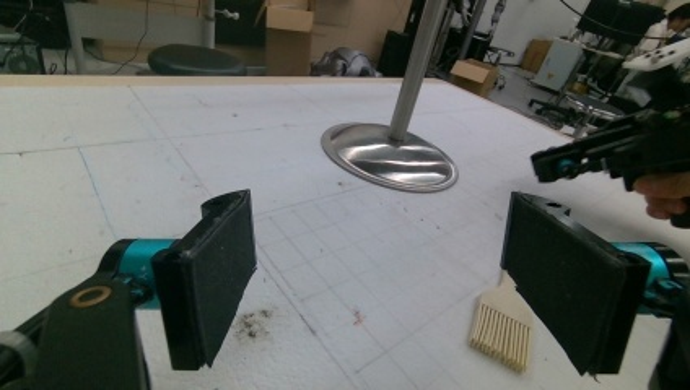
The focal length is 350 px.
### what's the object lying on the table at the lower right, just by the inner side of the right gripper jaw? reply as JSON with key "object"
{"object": "brush"}

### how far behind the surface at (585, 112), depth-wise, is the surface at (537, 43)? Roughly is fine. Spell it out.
two thousand two hundred thirty-nine millimetres

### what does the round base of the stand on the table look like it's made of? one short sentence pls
It looks like shiny, polished metal.

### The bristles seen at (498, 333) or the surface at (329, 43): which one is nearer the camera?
the bristles seen at (498, 333)

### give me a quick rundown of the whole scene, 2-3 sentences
A gripper with two black jaws and teal parts is open over a white table marked with faint grid lines and some dark smudges. On the table are a pale-bristled brush and a metal pole on a round base, and another black gripper-like device is visible at the right with a hand beside it. The background is a cluttered room with cardboard boxes, a dark round stool and assorted equipment.

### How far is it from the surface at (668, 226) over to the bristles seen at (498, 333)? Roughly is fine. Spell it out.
three hundred twenty-five millimetres

